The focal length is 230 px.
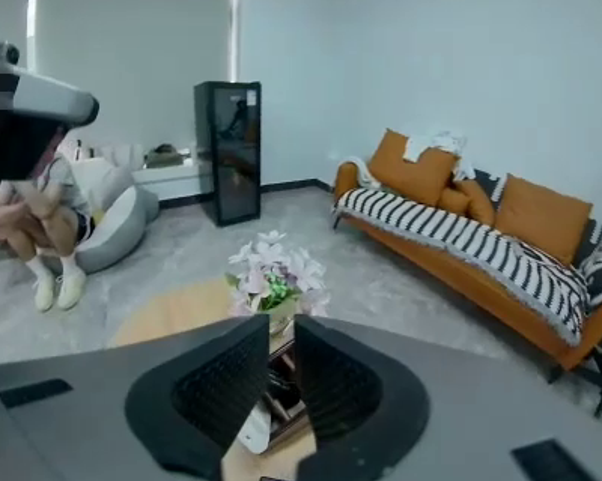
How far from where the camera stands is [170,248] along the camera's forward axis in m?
1.412

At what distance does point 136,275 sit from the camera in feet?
3.793

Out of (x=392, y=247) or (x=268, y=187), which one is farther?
(x=268, y=187)

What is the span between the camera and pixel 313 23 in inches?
63.50

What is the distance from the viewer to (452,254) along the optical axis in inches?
40.89

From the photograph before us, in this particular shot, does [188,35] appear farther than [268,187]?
No

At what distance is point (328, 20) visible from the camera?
1.658 m

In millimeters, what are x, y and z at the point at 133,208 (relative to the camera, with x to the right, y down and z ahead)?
(-1065, -175, 1212)

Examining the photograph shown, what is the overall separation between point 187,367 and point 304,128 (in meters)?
2.423

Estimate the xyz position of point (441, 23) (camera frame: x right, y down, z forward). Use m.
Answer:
(1.069, -1.471, 1.049)

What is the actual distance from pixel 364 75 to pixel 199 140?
1.596 metres

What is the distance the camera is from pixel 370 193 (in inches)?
58.73

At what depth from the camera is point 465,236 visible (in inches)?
42.66

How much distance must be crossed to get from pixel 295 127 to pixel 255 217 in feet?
3.456

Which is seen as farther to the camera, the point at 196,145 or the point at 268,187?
the point at 268,187

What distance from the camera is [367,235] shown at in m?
1.783

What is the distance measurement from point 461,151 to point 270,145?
5.356 ft
